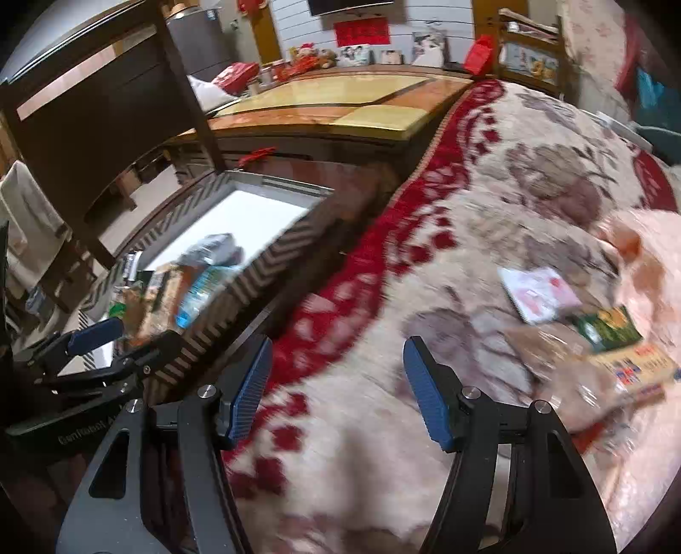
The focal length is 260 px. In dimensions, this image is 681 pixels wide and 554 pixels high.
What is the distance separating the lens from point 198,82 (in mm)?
930

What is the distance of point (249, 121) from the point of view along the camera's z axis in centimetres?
65.0

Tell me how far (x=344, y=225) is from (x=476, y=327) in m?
0.169

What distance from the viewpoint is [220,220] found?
0.337m

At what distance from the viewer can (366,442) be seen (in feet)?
0.502

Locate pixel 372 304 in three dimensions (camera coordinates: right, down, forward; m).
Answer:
(0.030, 0.022, 0.224)

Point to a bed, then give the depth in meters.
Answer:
(489, 179), 0.322 meters

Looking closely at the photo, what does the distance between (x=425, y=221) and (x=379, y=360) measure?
6.87 inches

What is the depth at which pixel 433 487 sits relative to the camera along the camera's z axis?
0.404 feet

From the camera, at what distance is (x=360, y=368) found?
18.4cm

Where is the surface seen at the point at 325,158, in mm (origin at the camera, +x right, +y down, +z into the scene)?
(-27, -286, 582)

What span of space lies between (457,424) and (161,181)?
243.3cm

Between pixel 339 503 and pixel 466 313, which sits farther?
pixel 466 313

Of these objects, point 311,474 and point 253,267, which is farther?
point 253,267

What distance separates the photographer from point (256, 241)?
28.8 cm

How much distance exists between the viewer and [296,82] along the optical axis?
1.100 m

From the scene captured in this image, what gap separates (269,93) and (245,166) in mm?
873

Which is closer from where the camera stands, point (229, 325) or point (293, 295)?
point (229, 325)
